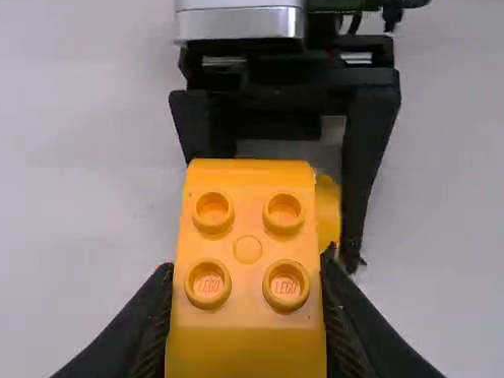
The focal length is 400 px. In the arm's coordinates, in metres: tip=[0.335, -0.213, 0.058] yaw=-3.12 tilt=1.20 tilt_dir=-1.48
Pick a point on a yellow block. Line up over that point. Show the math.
Yellow block: at (247, 305)
Going straight down, the gripper lands at: (247, 282)
Offset right in the image ≈ 0.002 m
Offset up in the image ≈ -0.008 m
Image right, in the arm's axes = (cos(yaw), sin(yaw)) = (cos(-3.12), sin(-3.12)) = (-1.000, -0.022)
Image up, in the arm's axes = (-sin(yaw), cos(yaw)) = (0.022, -1.000)
Move = offset right × image right + offset up × image up = 0.002 × (-1.000, -0.022) + (-0.008) × (0.022, -1.000) = (-0.002, 0.008) m
Target = tip + move = (0.335, -0.213) + (-0.002, 0.008) = (0.333, -0.205) m
Length of the move = √((-0.002)² + 0.008²) = 0.008 m
Lined up already (within 0.02 m)? 0.008 < 0.02, so yes
